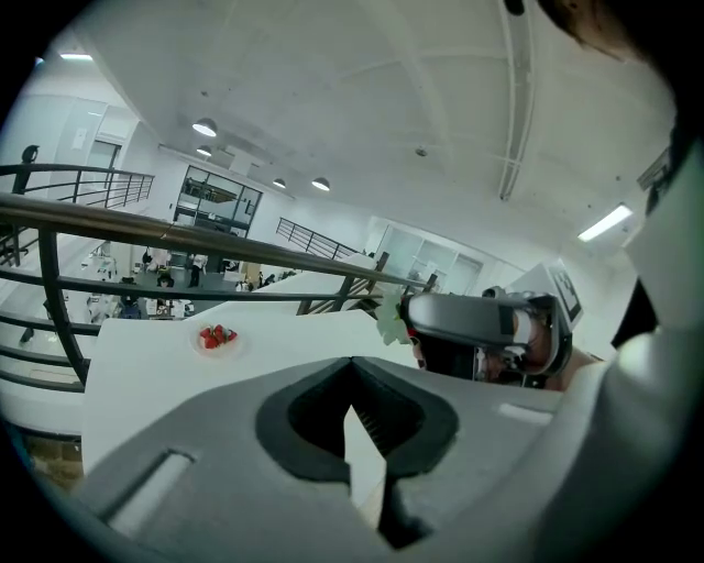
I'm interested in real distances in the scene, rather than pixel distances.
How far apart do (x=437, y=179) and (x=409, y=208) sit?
3.359 ft

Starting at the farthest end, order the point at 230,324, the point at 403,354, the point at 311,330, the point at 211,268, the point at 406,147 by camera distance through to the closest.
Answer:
the point at 211,268
the point at 406,147
the point at 403,354
the point at 311,330
the point at 230,324

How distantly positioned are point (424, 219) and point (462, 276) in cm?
256.8

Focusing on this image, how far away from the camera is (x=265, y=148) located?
480.4cm

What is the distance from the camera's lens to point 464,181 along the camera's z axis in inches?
125.29

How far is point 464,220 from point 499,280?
1.57 meters

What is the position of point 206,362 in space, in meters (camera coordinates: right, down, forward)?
(-0.371, 0.216, 0.315)

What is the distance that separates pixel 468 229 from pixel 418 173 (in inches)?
77.45

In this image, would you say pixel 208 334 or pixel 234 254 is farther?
pixel 234 254

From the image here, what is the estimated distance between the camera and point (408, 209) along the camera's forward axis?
13.360ft

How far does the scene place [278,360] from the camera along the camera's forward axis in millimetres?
456

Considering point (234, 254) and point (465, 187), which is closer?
point (234, 254)

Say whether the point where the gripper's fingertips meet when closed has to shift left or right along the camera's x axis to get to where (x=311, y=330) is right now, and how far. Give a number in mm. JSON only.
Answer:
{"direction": "left", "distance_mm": 180}

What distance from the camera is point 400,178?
161.24 inches

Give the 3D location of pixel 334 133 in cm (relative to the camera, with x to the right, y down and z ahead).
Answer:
(-42.4, -366.7, 341.0)

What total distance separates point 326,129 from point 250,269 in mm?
6900

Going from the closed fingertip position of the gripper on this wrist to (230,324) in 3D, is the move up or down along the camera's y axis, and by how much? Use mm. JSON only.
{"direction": "down", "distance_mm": 105}

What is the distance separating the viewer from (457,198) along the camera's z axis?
3336mm

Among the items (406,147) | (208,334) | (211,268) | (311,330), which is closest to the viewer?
(208,334)

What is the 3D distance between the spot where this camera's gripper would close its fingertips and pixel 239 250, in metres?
0.61

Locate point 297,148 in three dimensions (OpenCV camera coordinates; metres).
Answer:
(-1.766, -4.222, 4.475)

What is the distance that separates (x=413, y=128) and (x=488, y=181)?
6.617ft

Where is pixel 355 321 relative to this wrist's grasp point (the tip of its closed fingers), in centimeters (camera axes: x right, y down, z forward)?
(1.6, 20.2, 83.8)

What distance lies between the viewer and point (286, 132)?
3.70 m

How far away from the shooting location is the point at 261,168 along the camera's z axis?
18.064ft

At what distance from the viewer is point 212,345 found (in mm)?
354
